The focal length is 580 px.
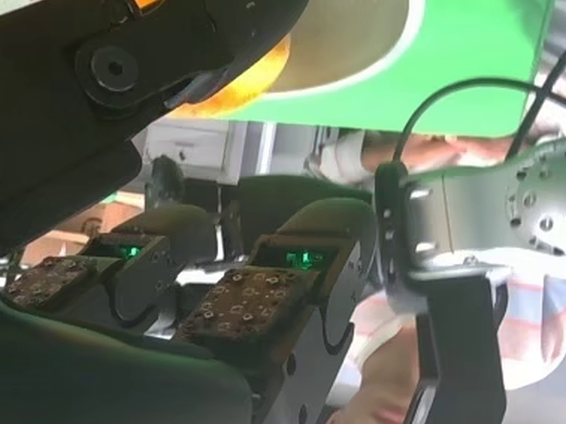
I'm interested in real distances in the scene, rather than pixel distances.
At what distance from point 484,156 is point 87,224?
1769 millimetres

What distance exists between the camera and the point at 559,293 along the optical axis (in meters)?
0.837

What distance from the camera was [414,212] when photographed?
0.282m

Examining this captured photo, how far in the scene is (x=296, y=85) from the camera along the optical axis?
210mm

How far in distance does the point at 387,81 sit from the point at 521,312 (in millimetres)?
501

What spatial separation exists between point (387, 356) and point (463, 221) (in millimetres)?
577

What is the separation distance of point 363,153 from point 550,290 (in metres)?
0.346

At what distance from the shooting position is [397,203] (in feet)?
0.944

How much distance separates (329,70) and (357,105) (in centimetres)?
36.3

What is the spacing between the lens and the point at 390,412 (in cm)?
75.7

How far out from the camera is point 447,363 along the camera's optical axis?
27.7 centimetres

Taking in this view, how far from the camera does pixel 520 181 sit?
0.868 feet

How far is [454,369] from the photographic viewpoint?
0.276m

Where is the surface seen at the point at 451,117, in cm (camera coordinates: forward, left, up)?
(57.2, -16.2, 9.2)

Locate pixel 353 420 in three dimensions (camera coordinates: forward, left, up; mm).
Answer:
(774, -93, -278)

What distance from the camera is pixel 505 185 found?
0.874ft

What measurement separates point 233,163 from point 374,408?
147.7 centimetres

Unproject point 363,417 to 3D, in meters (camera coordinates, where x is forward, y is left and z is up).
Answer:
(0.768, -0.106, -0.272)
